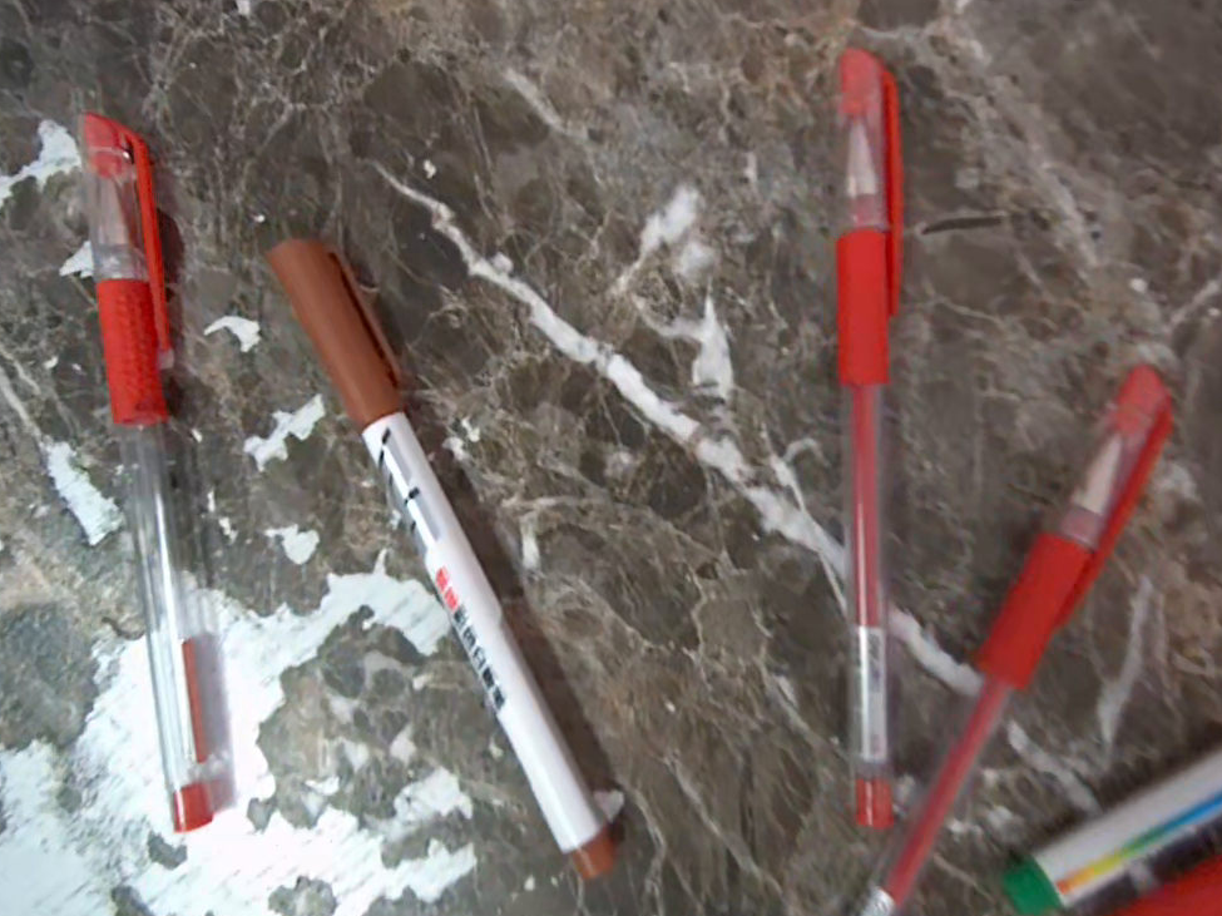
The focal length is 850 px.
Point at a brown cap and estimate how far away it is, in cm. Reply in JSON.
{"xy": [332, 310], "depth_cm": 18.2}
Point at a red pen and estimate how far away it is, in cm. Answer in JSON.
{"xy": [867, 90], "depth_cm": 17.8}
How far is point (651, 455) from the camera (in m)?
0.185
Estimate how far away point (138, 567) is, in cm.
18.8
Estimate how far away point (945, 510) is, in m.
0.180
